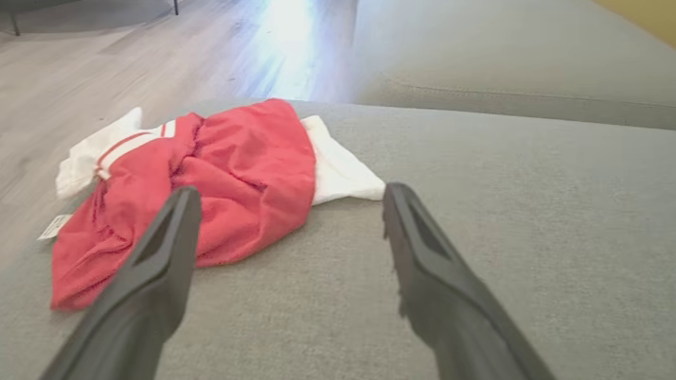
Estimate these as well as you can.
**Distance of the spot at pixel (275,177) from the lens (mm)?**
Approximately 324 millimetres.

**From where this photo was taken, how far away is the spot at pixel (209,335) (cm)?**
Its depth is about 25.5 centimetres.

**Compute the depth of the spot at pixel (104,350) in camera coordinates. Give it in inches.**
It's roughly 2.5 inches from the lens.

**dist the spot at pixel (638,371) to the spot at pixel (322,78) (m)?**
approx 1.459 metres

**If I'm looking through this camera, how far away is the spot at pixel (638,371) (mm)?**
Roughly 252 millimetres from the viewpoint.

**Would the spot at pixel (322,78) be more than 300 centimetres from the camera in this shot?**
no

